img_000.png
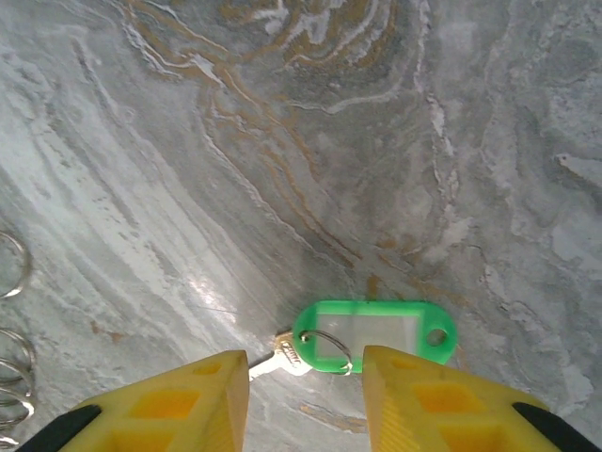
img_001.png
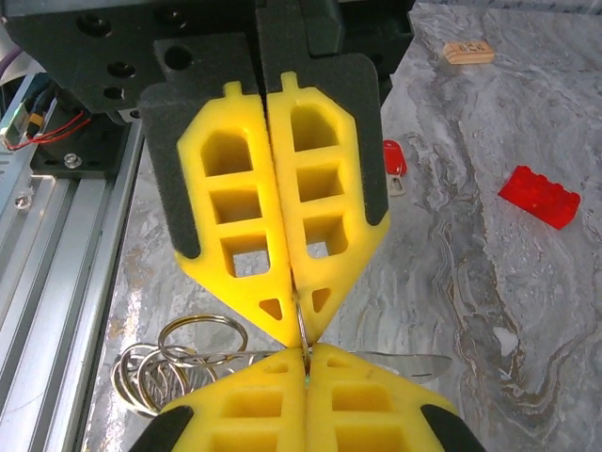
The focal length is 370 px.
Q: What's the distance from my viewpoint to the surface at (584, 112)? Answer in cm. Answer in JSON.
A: {"answer_cm": 45.4}
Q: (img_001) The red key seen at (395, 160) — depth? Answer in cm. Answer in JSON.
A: {"answer_cm": 36.6}
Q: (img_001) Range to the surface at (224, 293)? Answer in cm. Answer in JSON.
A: {"answer_cm": 8.5}
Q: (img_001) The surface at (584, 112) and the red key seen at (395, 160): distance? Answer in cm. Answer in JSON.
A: {"answer_cm": 28.5}
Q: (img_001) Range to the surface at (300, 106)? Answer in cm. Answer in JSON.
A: {"answer_cm": 8.2}
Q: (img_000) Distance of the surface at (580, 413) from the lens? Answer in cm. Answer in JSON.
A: {"answer_cm": 11.1}
